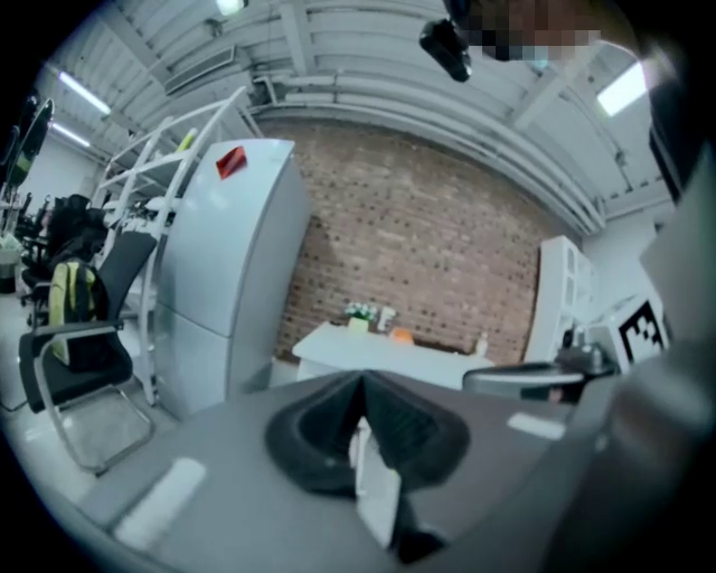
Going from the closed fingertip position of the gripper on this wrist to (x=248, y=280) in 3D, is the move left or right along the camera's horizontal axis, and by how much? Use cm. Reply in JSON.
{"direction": "left", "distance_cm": 44.1}

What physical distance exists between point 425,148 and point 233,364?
6.587 feet

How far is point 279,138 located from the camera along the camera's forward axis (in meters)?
1.182

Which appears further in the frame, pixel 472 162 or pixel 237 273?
pixel 472 162

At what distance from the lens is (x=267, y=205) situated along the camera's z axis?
0.577m

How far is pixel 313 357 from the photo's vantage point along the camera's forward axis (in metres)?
0.505

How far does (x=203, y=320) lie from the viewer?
20.51 inches

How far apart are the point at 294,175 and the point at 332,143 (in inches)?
33.32

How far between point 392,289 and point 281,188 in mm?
863

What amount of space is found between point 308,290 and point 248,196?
2.271ft

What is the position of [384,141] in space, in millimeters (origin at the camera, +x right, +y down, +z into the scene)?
(225, -1247, 1183)

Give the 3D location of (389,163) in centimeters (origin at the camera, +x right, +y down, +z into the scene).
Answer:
(25.3, -97.9, 116.7)

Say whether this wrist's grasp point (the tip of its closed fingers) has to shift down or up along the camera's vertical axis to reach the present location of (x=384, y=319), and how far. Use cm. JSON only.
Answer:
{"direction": "down", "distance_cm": 15.2}

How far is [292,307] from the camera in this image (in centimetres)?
110.9

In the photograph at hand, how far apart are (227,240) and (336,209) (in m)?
0.789

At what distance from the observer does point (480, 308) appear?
112.5cm

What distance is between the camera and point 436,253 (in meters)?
1.136

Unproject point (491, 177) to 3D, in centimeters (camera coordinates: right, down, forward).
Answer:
(126.1, -103.3, 118.5)

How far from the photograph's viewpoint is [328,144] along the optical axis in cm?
117.3

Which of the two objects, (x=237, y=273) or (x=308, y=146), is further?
(x=308, y=146)

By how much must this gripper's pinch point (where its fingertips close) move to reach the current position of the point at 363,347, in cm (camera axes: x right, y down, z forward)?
(1.4, 22.5, 63.4)

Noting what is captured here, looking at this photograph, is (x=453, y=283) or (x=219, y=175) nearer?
(x=219, y=175)

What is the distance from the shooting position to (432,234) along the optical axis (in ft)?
3.744

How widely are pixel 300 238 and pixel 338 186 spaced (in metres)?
0.516

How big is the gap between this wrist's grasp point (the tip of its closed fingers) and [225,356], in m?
0.700
